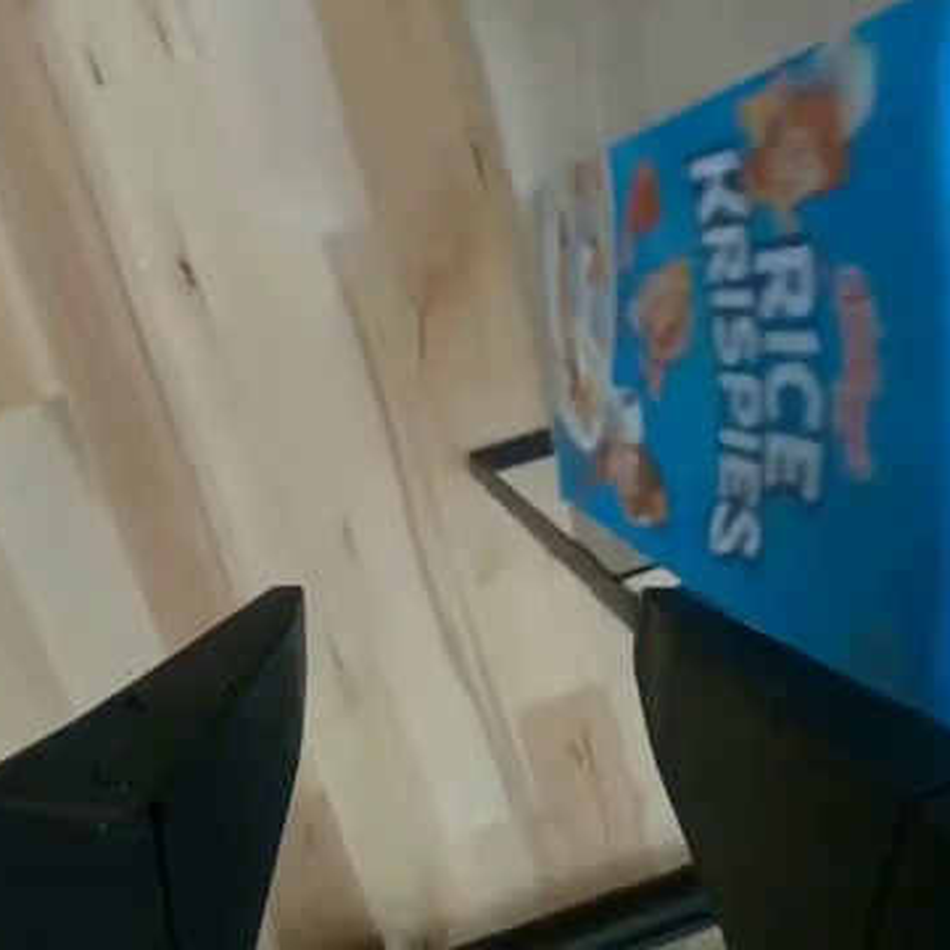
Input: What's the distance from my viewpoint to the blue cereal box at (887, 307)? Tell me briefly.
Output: About 8.1cm.
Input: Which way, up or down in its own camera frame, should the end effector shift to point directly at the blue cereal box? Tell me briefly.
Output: Camera frame says up.
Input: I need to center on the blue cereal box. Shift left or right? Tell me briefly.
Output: Right, I think.
